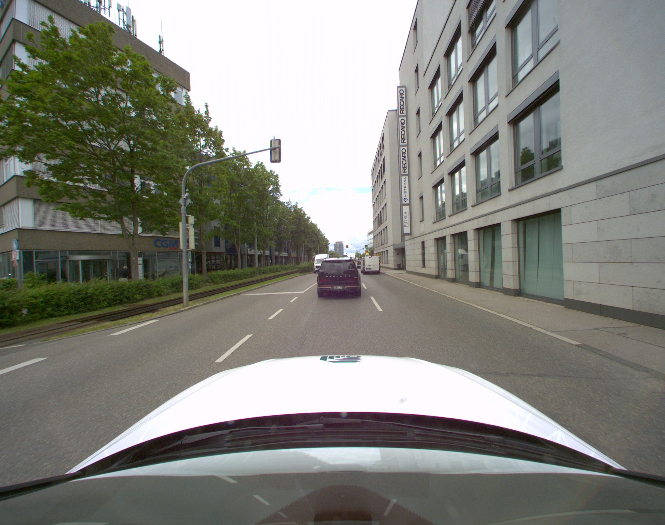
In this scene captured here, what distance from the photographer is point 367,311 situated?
7341mm

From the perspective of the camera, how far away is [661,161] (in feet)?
15.5

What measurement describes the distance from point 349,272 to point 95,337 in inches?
295

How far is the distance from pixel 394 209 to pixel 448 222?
1838 centimetres

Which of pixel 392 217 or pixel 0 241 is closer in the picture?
pixel 0 241

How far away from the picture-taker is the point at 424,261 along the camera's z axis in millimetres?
20148

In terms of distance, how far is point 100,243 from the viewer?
19.2 m

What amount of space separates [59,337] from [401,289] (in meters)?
12.1

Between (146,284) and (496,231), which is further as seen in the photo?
(146,284)

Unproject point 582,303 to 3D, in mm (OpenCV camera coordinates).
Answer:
(6330, 1081, 6416)

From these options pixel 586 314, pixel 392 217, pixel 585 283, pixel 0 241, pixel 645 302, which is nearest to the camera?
pixel 645 302

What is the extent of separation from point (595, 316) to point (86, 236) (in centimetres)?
2780

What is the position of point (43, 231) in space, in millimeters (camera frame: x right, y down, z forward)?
(-19613, -1936, 16622)

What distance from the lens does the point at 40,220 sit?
16.6 m

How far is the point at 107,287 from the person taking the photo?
10.8m

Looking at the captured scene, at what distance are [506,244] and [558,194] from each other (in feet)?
8.72

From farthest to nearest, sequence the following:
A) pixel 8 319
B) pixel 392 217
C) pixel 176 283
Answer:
pixel 392 217 → pixel 176 283 → pixel 8 319

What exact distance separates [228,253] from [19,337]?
30662mm

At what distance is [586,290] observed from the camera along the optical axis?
249 inches

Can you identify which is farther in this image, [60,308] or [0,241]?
[0,241]

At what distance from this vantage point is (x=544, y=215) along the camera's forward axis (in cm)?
816

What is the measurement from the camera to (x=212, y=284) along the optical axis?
19.7 meters

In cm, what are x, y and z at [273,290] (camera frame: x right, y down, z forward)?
(-394, 178, 1528)
